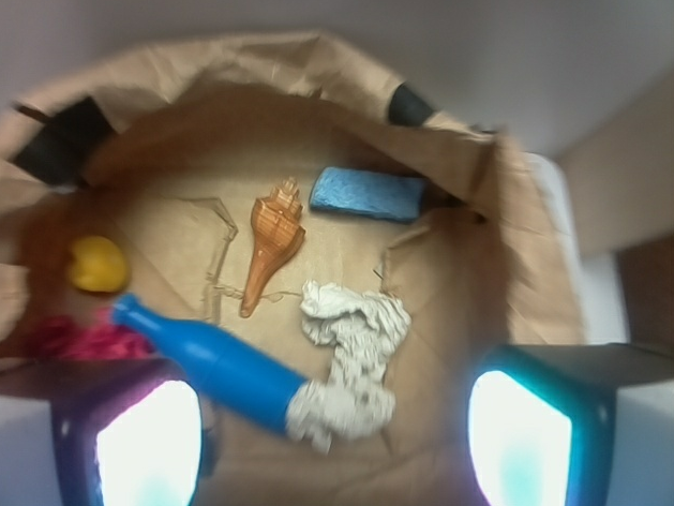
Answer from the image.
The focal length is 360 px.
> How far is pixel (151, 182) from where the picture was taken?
about 225 mm
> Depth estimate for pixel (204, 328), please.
about 176 mm
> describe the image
A wrist camera view of brown paper holding a spiral shell, a blue block, a blue bottle-shaped object, a crumpled white cloth-like piece, a yellow round item and something pink, with two glowing gripper fingers at the bottom.
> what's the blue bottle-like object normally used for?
holding liquid
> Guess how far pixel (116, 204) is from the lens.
about 218 mm
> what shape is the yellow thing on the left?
roughly round
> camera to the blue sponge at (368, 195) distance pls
about 228 mm
